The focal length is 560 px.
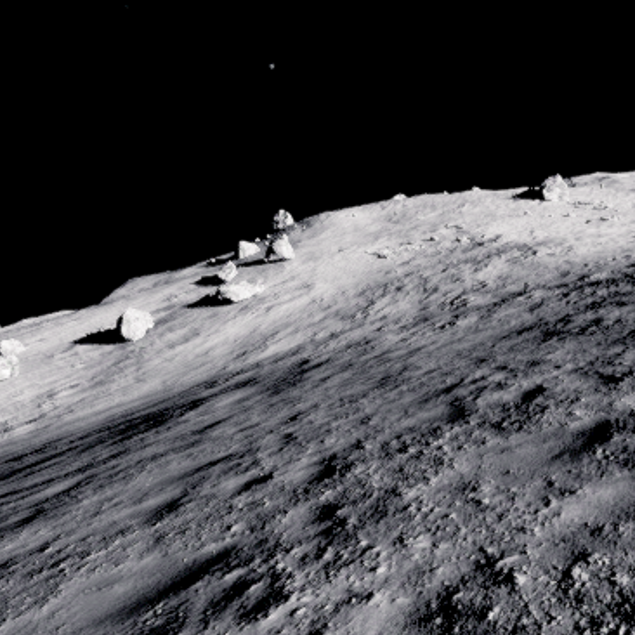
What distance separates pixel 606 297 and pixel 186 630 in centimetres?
1532

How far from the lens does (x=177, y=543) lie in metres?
6.27

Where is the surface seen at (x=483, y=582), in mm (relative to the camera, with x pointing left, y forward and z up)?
(-1080, 3951, -1671)

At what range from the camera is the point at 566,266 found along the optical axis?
89.1 feet

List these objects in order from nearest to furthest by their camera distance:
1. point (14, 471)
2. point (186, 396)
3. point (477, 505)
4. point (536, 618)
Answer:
point (536, 618) < point (477, 505) < point (14, 471) < point (186, 396)

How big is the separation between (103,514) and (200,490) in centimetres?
141

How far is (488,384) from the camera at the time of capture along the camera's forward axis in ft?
31.6

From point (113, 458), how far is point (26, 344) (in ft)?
118

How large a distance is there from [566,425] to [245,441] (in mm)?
5803

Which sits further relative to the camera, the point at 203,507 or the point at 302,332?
the point at 302,332

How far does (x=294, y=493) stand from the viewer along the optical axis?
6.84 m

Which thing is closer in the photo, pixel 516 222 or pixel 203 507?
pixel 203 507

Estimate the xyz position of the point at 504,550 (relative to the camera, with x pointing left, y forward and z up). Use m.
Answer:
(-1.32, 4.26, -1.60)

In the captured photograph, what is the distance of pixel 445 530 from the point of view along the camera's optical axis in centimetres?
484

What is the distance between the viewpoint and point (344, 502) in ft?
20.0

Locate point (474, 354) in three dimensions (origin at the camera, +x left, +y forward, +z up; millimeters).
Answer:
(-3596, 12988, -763)

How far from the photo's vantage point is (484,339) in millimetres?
14865

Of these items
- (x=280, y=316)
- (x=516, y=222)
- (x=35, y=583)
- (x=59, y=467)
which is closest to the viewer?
(x=35, y=583)

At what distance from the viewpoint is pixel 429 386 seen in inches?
428

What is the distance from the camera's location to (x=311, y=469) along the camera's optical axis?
25.0ft

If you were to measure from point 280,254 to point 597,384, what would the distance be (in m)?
45.2

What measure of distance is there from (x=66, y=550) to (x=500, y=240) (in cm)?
4424

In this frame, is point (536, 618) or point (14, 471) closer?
point (536, 618)
